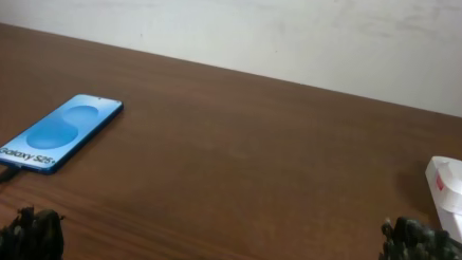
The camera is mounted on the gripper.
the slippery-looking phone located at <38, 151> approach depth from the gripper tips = 24.4 cm
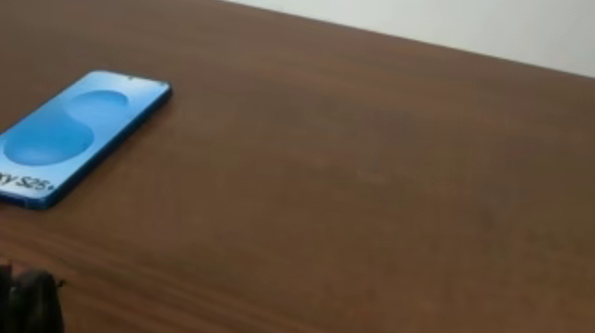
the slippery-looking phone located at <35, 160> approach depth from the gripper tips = 25.5 cm
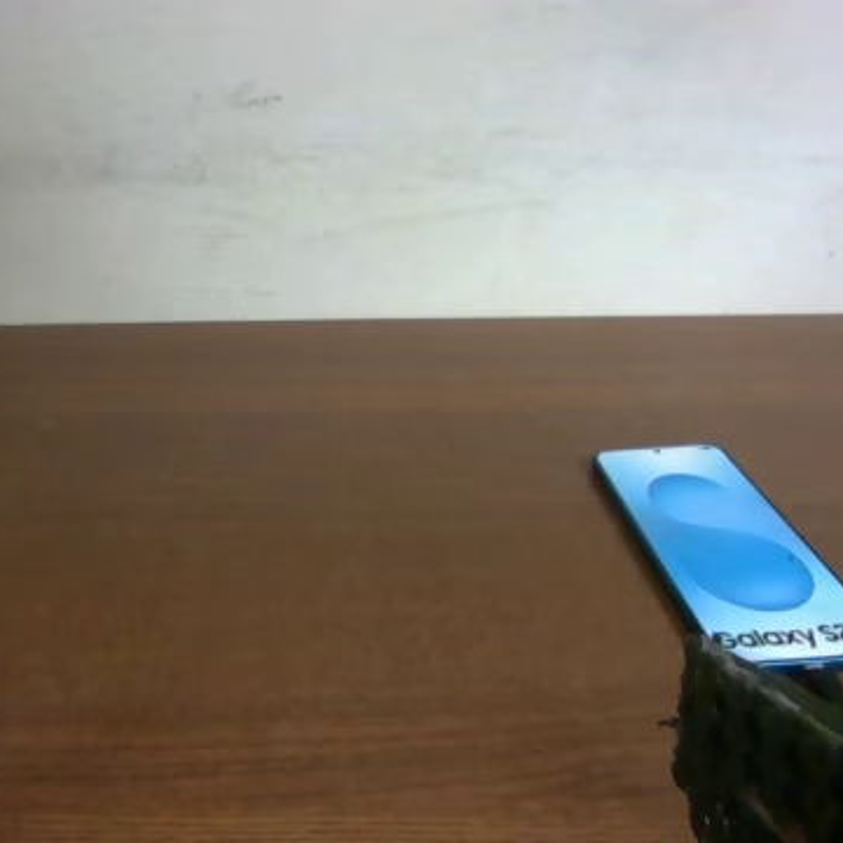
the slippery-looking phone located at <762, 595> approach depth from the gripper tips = 19.7 cm
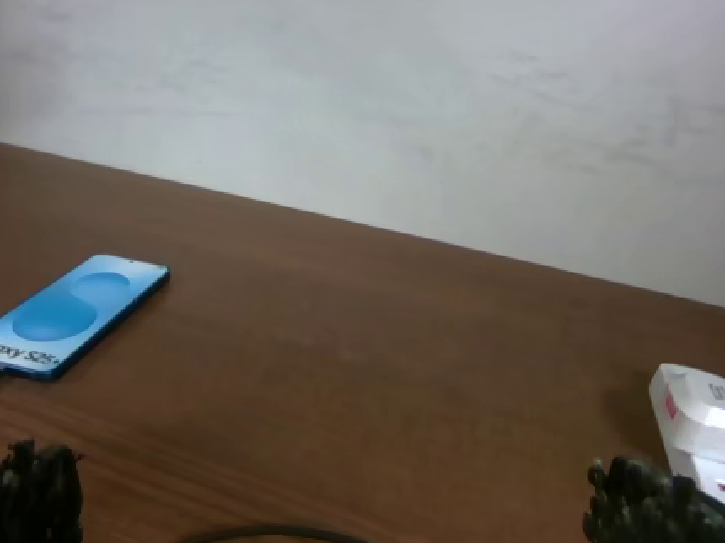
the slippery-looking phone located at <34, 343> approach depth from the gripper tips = 24.6 cm
